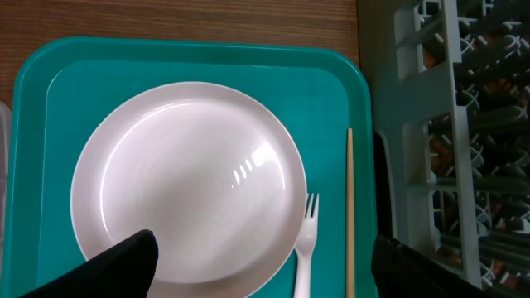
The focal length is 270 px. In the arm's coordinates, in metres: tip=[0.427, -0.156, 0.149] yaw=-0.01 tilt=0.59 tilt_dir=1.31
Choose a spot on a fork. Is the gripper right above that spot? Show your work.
Fork: pixel (306, 240)
Spot straight below the gripper: (237, 206)
Gap right in the picture ≈ 0.061 m
Gap up in the picture ≈ -0.029 m
Picture right, in the arm's axes = (cos(yaw), sin(yaw)) = (cos(-0.01), sin(-0.01)) = (1.000, -0.010)
Picture up, in the arm's axes = (-sin(yaw), cos(yaw)) = (0.010, 1.000)
Move = gap right × picture right + gap up × picture up = 0.061 × (1.000, -0.010) + (-0.029) × (0.010, 1.000) = (0.061, -0.030) m
New position = tip + move = (0.427, -0.156) + (0.061, -0.030) = (0.488, -0.186) m
Distance to move = √(0.061² + (-0.030)²) = 0.068 m
Lined up (within 0.02 m)? 0.068 ≥ 0.02, so no
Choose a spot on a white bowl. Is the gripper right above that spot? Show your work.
White bowl: pixel (188, 174)
Spot straight below the gripper: (237, 206)
Gap right in the picture ≈ -0.043 m
Gap up in the picture ≈ 0.029 m
Picture right, in the arm's axes = (cos(yaw), sin(yaw)) = (cos(-0.01), sin(-0.01)) = (1.000, -0.010)
Picture up, in the arm's axes = (-sin(yaw), cos(yaw)) = (0.010, 1.000)
Move = gap right × picture right + gap up × picture up = -0.043 × (1.000, -0.010) + 0.029 × (0.010, 1.000) = (-0.043, 0.029) m
New position = tip + move = (0.427, -0.156) + (-0.043, 0.029) = (0.384, -0.127) m
Distance to move = √((-0.043)² + 0.029²) = 0.052 m
Lined up (within 0.02 m)? 0.052 ≥ 0.02, so no
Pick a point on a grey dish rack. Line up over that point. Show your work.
Grey dish rack: pixel (445, 46)
Spot straight below the gripper: (237, 206)
Gap right in the picture ≈ 0.128 m
Gap up in the picture ≈ 0.111 m
Picture right, in the arm's axes = (cos(yaw), sin(yaw)) = (cos(-0.01), sin(-0.01)) = (1.000, -0.010)
Picture up, in the arm's axes = (-sin(yaw), cos(yaw)) = (0.010, 1.000)
Move = gap right × picture right + gap up × picture up = 0.128 × (1.000, -0.010) + 0.111 × (0.010, 1.000) = (0.129, 0.110) m
New position = tip + move = (0.427, -0.156) + (0.129, 0.110) = (0.556, -0.046) m
Distance to move = √(0.129² + 0.110²) = 0.170 m
Already lined up (within 0.02 m)? 0.170 ≥ 0.02, so no
